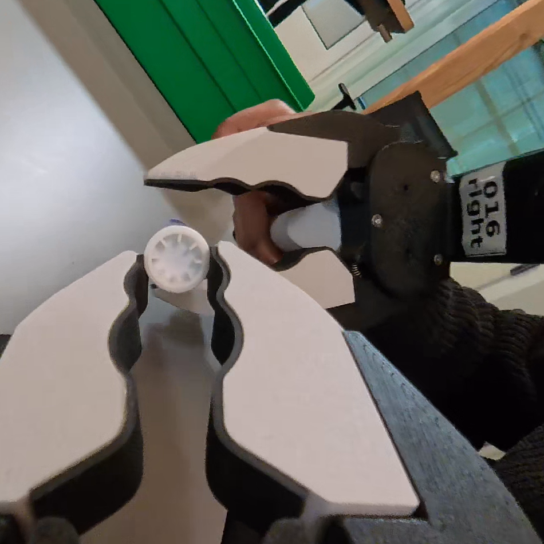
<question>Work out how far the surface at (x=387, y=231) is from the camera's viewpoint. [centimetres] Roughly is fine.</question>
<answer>about 23 cm</answer>
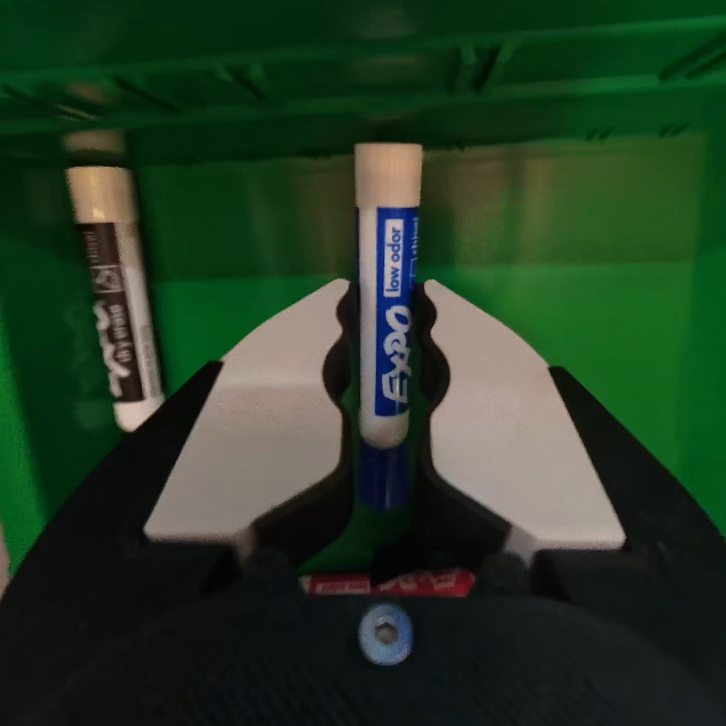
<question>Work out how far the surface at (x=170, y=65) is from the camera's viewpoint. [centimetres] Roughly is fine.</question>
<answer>about 8 cm</answer>
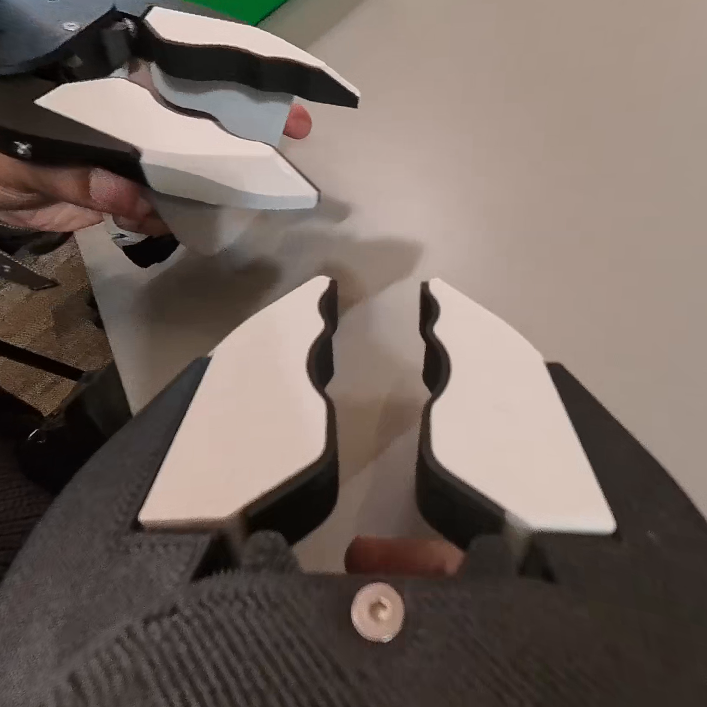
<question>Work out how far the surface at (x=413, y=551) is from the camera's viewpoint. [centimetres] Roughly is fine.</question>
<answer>about 16 cm</answer>
